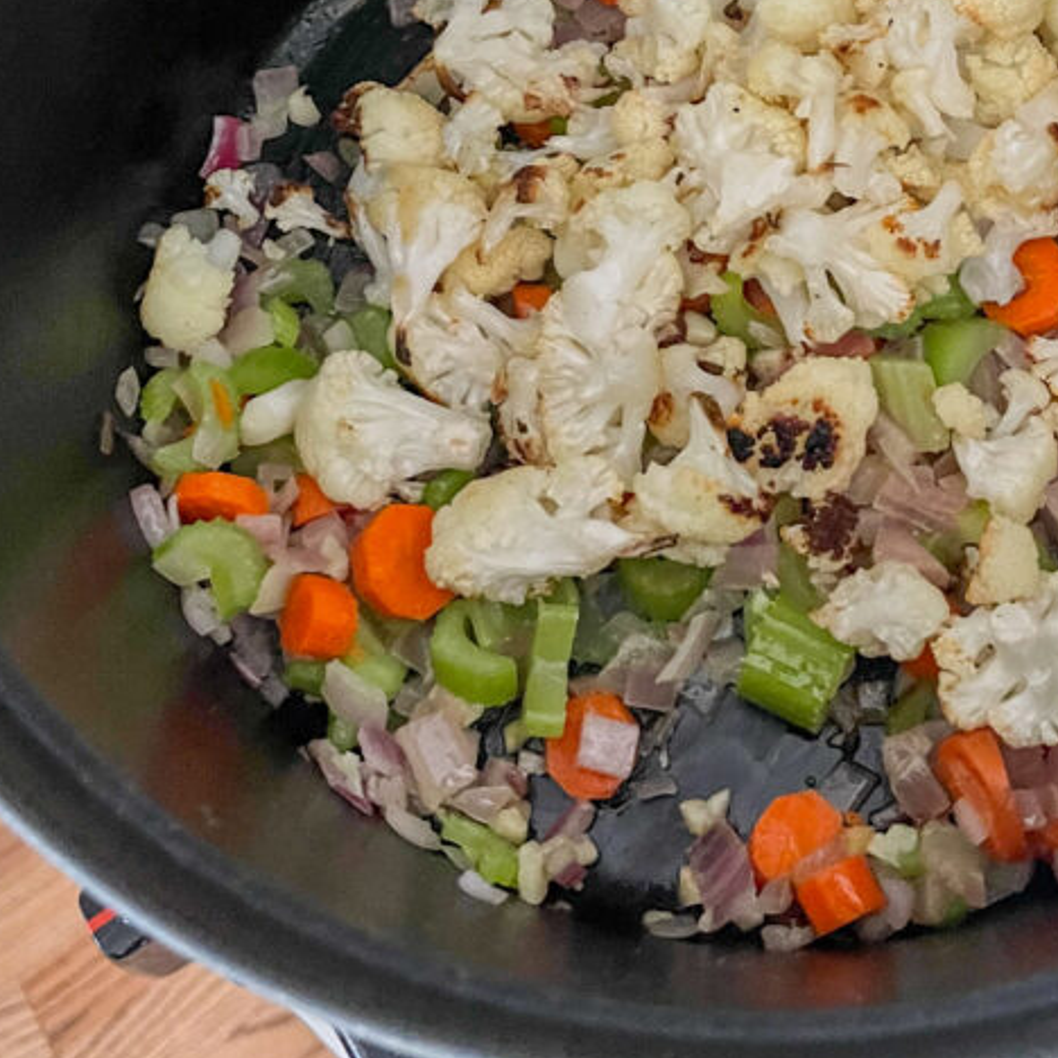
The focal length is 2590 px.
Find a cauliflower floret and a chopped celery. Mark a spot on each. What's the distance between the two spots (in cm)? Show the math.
Cauliflower floret: pixel (525, 532), depth ~ 45.4 cm
Chopped celery: pixel (550, 663), depth ~ 46.2 cm
Gap across the image ~ 2.5 cm
Depth gap = 46.2 - 45.4 = 0.8 cm
Straight-line distance = sqrt(gap across the image**2 + depth gap**2) = sqrt(2.5**2 + 0.8**2) = 2.6 cm
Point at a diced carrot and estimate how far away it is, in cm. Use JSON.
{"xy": [984, 787], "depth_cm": 44.3}
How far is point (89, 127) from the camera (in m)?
0.485
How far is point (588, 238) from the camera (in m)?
0.480
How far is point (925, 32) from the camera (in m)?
0.485
